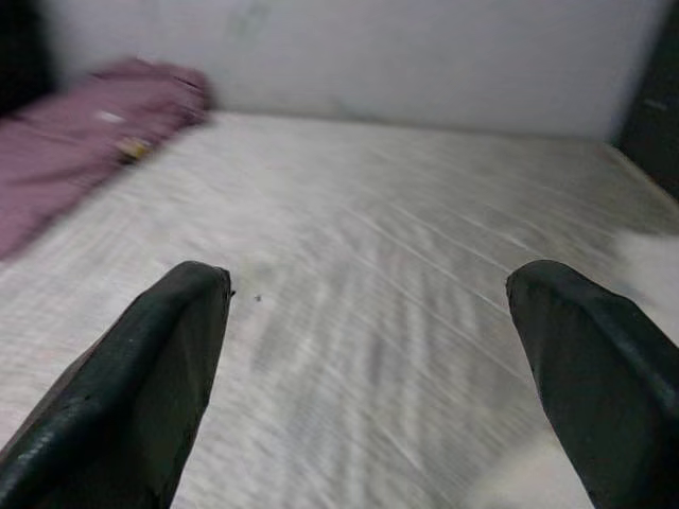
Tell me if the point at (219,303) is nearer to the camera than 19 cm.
Yes.
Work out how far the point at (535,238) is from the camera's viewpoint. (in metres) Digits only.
0.814
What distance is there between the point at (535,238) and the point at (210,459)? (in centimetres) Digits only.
67.2
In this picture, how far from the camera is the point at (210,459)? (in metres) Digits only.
0.445
